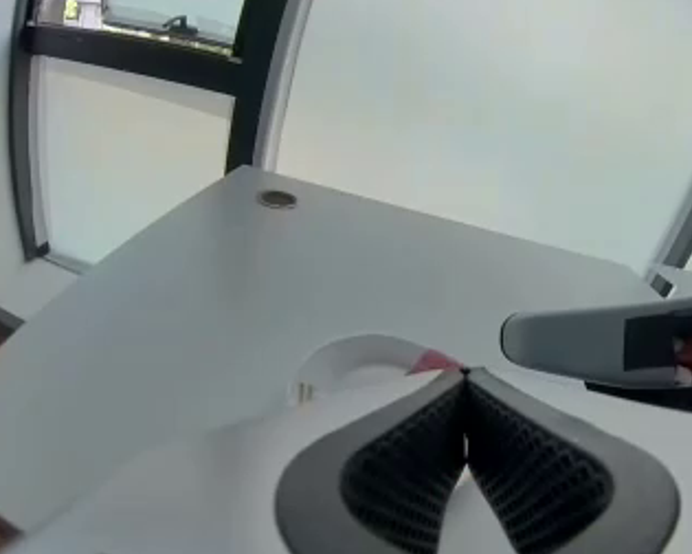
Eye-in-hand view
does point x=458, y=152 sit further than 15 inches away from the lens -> Yes
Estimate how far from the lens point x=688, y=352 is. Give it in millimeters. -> Around 71 millimeters.
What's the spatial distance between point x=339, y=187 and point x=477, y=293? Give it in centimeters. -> Estimated: 69.0 centimeters.
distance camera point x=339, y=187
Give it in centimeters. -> Close to 101.5 centimeters.
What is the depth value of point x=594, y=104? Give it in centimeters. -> Approximately 74.2 centimeters.
